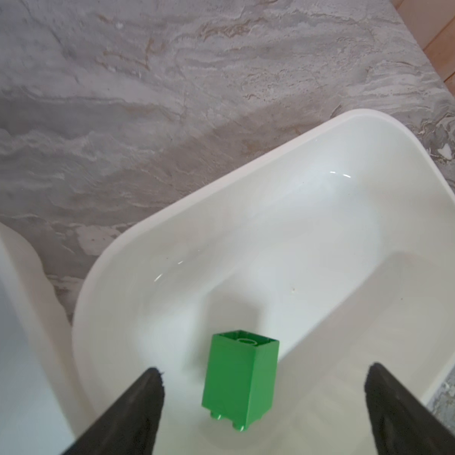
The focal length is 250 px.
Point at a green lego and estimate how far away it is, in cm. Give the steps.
Pixel: (240, 379)
Opposite edges: (206, 375), (274, 386)
Span in the image = √((274 − 206)² + (386 − 375)²) = 69 px
Actual span ≈ 4.2 cm
Distance from the camera = focal length × actual span ÷ span in the image = 250 × 4.2 ÷ 69 = 15.2 cm
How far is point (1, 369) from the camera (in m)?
0.143
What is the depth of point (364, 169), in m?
0.225
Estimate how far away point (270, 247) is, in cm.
20.5
